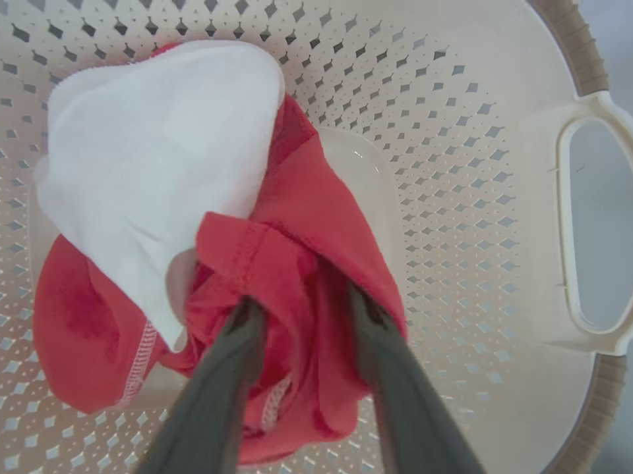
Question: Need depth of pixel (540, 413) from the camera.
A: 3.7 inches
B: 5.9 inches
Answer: B

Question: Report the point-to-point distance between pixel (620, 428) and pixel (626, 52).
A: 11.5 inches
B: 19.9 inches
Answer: B

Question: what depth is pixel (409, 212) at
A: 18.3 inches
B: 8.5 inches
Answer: B

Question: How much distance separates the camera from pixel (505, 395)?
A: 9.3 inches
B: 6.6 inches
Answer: B

